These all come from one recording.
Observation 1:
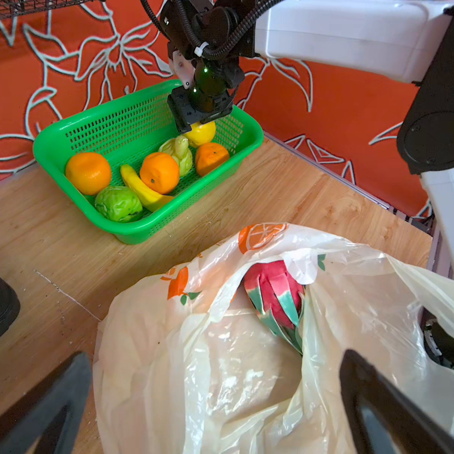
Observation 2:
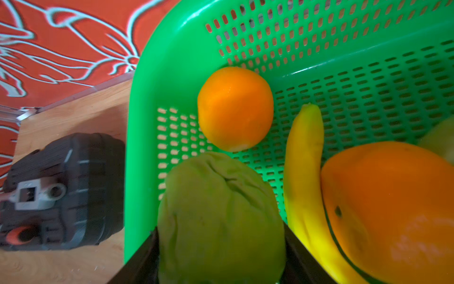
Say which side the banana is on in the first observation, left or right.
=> Left
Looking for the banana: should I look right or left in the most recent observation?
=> Right
